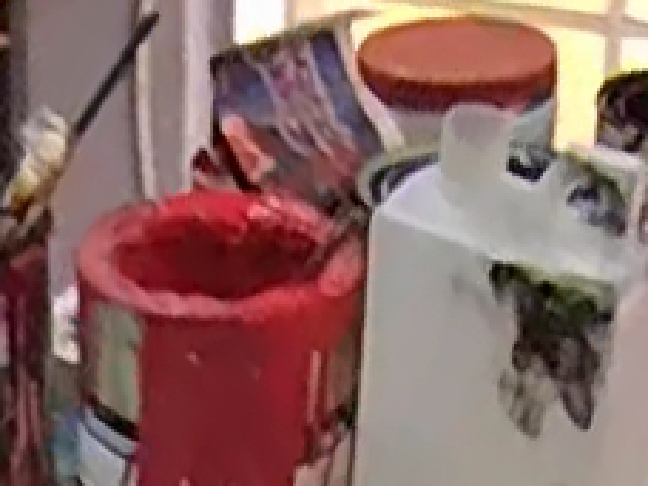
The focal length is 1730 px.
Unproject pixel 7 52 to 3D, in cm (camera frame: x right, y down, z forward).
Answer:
(-38.3, -23.0, 207.5)

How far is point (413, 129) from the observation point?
0.799 m

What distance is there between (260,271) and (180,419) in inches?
3.25

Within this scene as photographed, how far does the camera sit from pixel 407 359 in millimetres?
602

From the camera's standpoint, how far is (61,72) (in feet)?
7.057

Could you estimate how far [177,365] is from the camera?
24.78 inches

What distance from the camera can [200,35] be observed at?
7.792 feet

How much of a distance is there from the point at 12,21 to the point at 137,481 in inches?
57.14

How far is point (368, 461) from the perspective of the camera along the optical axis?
63.2 centimetres

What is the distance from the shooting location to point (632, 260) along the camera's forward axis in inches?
21.87

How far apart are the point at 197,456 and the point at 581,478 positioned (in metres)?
0.149

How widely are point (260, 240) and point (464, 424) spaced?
0.451 feet

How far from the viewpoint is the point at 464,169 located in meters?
0.585

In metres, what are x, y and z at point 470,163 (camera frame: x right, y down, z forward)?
(0.050, -0.027, 0.586)

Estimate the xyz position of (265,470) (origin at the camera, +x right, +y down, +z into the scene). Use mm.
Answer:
(-22, 85, 651)

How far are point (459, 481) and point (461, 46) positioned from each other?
308 mm

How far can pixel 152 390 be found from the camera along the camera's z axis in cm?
64.1

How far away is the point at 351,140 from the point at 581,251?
245mm
